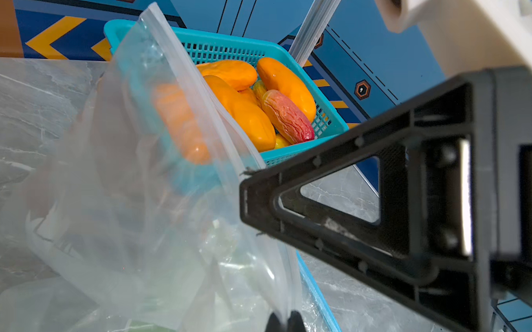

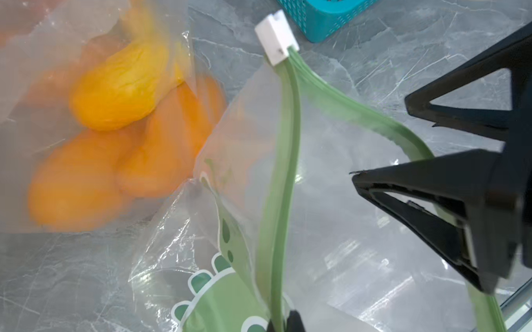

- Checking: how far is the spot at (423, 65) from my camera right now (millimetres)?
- 374mm
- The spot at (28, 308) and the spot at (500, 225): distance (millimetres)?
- 429mm
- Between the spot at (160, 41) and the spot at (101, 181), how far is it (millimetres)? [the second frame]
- 134mm
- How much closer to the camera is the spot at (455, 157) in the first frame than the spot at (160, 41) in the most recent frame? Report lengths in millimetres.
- 198mm
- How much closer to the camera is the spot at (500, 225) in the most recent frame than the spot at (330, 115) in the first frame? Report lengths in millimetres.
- 444mm
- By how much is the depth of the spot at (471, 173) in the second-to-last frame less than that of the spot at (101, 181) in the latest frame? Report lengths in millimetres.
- 187mm
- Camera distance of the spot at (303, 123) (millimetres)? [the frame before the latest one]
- 456mm
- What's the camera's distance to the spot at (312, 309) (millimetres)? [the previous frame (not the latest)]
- 367mm
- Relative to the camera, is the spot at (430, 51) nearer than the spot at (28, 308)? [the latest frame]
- no
